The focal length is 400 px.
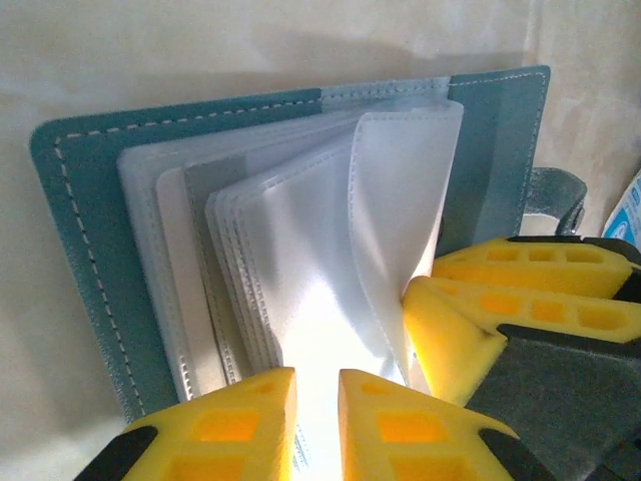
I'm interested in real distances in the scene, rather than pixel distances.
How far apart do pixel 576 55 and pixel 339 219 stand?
0.142 meters

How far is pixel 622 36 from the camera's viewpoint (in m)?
0.184

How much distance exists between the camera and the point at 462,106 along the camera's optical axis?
118mm

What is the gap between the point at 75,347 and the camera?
0.079 m

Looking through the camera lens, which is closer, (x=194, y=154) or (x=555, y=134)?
(x=194, y=154)

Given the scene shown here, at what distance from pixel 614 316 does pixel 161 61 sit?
12.0 cm

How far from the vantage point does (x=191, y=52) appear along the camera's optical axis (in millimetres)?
75

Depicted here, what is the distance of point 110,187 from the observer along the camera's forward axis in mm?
71

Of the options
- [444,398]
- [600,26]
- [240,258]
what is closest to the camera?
[240,258]

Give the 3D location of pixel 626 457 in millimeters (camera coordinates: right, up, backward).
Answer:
(76, -52, -95)

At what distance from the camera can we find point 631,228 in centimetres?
27.7

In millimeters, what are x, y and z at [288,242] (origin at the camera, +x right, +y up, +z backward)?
(-6, 0, -93)

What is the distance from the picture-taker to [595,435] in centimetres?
9.2

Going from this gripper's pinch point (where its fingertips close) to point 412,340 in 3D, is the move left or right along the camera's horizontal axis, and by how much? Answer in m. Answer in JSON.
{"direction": "right", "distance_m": 0.031}

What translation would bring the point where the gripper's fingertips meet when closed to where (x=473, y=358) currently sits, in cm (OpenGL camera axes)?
(4.0, 0.5, -0.7)

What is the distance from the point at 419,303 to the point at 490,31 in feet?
0.297

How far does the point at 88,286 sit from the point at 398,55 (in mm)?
94

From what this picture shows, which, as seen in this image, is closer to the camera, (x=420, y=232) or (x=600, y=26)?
(x=420, y=232)

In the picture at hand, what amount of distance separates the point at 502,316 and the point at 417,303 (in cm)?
2.6

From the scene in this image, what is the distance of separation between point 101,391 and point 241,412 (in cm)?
3.7

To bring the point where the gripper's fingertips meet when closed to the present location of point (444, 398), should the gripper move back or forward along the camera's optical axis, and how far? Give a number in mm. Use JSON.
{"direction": "forward", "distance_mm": 17}

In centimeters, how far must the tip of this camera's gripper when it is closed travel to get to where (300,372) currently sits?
1.7

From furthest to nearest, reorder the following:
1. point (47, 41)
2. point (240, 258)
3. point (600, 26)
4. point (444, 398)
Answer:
point (600, 26) > point (444, 398) > point (240, 258) > point (47, 41)

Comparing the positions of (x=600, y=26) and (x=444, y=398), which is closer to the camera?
(x=444, y=398)

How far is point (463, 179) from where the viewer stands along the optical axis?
0.447 feet

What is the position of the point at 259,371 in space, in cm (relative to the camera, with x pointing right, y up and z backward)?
(-1.4, -3.3, -10.1)

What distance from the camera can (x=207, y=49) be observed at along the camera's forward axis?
77 millimetres
